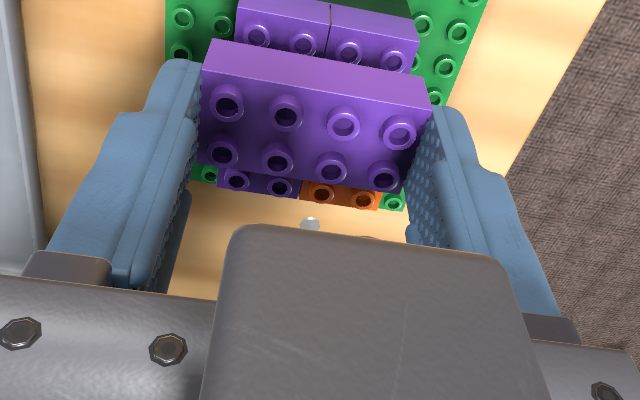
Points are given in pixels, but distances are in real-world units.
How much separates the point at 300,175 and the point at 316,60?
0.03m

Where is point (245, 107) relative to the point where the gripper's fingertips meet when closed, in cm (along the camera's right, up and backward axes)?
(-1.8, 0.3, 1.0)

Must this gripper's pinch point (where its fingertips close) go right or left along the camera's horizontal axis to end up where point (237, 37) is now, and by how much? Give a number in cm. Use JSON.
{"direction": "left", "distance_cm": 2.6}

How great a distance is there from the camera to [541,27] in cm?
22.7

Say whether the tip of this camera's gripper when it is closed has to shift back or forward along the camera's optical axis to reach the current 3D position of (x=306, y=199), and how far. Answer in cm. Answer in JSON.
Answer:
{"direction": "forward", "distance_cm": 5.1}

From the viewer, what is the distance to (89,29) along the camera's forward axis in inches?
9.01

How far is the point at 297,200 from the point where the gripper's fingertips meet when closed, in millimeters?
138

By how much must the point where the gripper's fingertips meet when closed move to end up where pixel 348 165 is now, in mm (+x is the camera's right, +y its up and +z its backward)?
(11, -12, -3)

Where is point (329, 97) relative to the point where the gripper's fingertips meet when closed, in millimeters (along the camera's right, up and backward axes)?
(5, 6, 12)

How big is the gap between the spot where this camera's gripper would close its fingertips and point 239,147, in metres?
0.02

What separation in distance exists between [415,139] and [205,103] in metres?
0.06

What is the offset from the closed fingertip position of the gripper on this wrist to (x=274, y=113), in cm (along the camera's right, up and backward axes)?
(-0.9, 0.1, 1.4)

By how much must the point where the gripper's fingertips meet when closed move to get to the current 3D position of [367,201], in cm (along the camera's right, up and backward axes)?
(2.1, -2.3, -4.9)

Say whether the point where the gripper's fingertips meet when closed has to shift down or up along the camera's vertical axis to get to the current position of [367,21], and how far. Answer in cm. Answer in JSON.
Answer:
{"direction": "up", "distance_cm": 4.1}

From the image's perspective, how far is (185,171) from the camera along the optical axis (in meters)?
0.13

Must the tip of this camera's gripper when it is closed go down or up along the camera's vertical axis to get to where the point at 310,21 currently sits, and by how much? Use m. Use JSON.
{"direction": "up", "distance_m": 0.038}

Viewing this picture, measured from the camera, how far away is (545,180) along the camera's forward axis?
1.39m

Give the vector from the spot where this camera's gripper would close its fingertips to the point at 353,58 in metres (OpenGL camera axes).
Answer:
(0.015, 0.027, -0.030)

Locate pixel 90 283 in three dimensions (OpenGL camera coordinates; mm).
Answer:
(-35, -13, -82)
